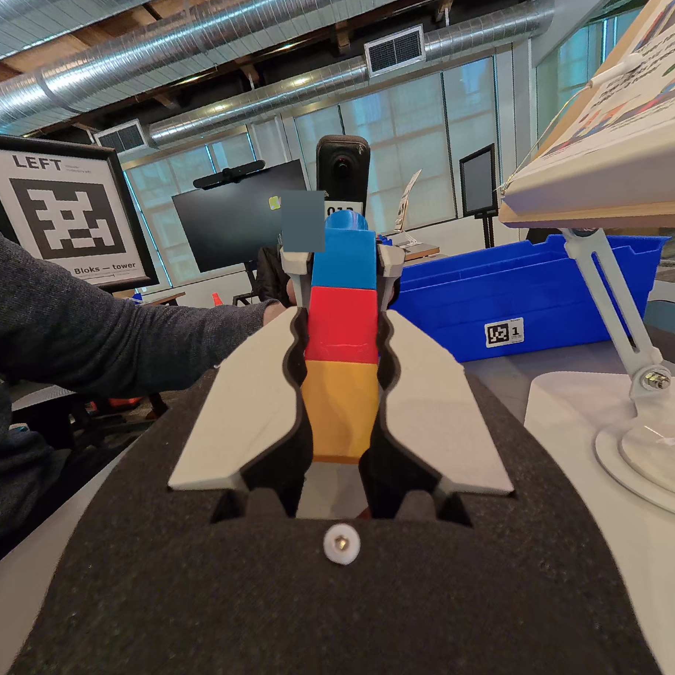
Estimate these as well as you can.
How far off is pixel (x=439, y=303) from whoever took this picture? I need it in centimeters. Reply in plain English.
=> The distance from the camera to pixel (x=439, y=303) is 32.9 centimetres.
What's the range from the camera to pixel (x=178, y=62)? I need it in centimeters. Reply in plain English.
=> The scene depth at pixel (x=178, y=62) is 281.7 centimetres.
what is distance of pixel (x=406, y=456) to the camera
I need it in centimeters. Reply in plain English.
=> Pixel (x=406, y=456) has a depth from the camera of 6.7 centimetres.
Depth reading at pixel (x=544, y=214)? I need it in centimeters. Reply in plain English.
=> Along the camera's viewing axis, pixel (x=544, y=214) is 19.1 centimetres out.
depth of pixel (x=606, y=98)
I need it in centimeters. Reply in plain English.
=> The distance from the camera to pixel (x=606, y=98) comes out to 19.6 centimetres.
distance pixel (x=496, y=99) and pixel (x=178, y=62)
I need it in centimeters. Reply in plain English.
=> Straight-line distance, pixel (x=496, y=99) to pixel (x=178, y=62): 404.1 centimetres.
